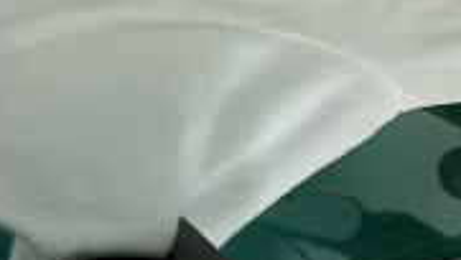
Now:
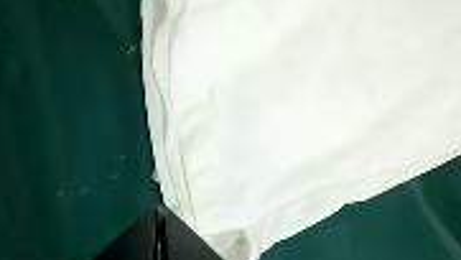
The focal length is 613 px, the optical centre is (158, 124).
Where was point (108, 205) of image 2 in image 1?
out of view
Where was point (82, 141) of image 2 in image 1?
out of view
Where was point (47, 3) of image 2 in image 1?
out of view
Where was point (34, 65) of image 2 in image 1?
out of view
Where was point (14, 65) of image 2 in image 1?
out of view
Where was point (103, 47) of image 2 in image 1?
out of view
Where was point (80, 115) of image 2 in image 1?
out of view
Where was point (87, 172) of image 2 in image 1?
out of view
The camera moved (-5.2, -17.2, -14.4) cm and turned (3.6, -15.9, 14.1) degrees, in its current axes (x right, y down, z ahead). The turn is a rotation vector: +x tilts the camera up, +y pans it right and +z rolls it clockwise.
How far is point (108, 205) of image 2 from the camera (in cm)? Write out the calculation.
Same point in image 1: out of view, so can't triangulate
Depth by eye ≈ 36.2 cm
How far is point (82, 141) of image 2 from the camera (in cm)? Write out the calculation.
Same point in image 1: out of view, so can't triangulate
Depth by eye ≈ 34.7 cm
